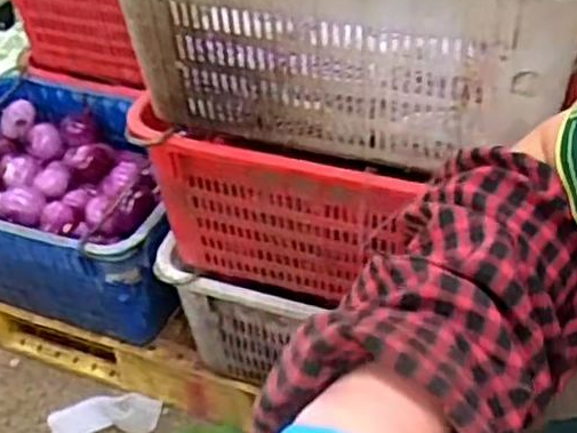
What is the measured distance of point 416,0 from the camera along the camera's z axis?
80.7 cm

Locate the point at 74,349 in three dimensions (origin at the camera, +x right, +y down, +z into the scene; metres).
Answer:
(-0.442, 0.273, 1.672)

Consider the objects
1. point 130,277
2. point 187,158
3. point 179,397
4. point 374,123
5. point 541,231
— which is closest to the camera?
point 541,231

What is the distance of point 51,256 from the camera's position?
138.6 cm

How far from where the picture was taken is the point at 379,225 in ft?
3.443

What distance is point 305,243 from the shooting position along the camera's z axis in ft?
3.724

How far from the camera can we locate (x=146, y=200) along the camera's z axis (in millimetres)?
1443

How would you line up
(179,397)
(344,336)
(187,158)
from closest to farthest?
(344,336) → (187,158) → (179,397)

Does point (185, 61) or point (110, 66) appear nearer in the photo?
point (185, 61)

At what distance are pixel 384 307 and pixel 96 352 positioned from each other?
1426mm

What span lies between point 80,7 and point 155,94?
63.8 centimetres

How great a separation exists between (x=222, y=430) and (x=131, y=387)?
21.8 centimetres

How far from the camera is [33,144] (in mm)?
1668

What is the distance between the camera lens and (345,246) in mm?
1106

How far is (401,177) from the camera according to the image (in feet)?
3.294

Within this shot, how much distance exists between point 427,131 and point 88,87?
0.953m

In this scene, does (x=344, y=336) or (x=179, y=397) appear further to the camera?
(x=179, y=397)

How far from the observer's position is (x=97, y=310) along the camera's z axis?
147.0cm

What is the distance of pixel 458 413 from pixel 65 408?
4.598 ft

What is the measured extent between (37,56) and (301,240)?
88.4 cm

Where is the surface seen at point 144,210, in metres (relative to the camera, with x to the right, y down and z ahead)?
(-0.261, -0.011, 1.458)

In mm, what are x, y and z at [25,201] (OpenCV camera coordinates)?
(-495, -28, 1511)
